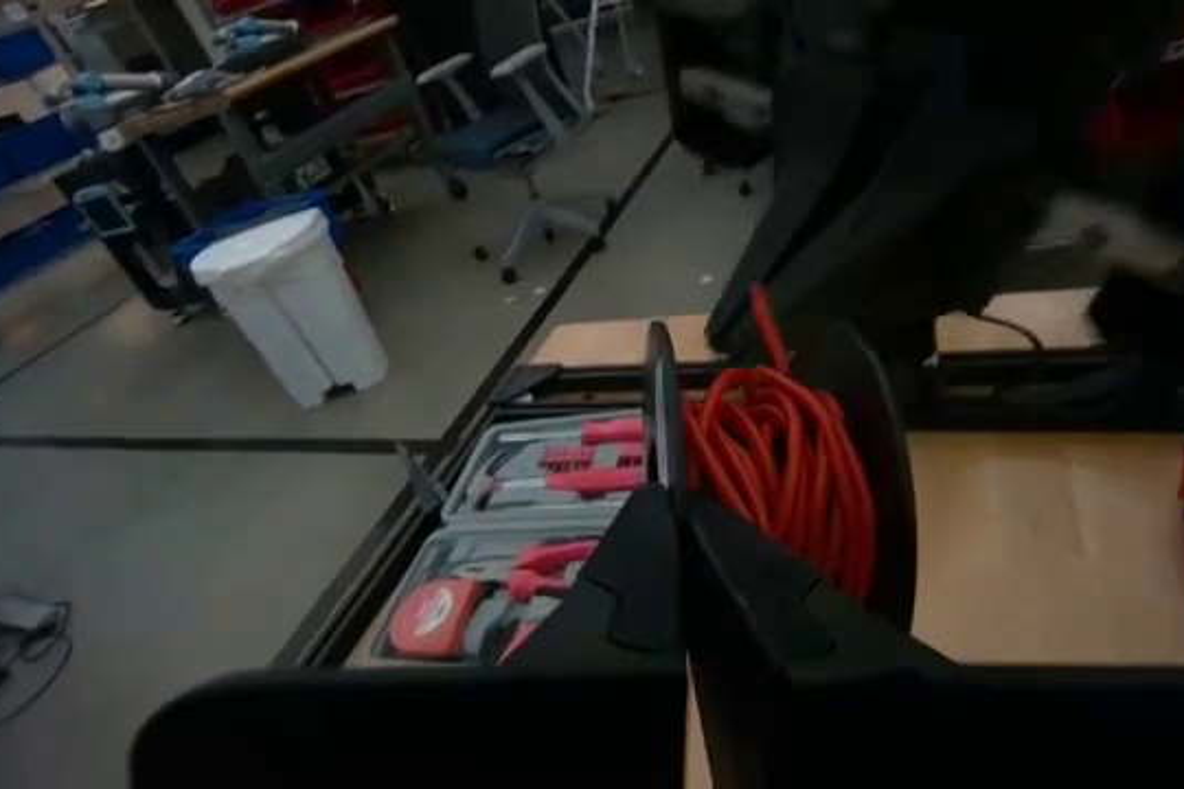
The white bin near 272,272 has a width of 39.6 cm.
